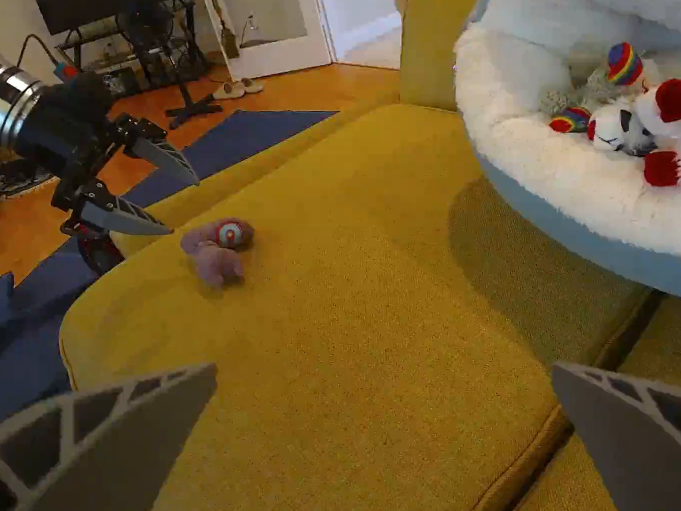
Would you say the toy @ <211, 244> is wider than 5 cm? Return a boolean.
true

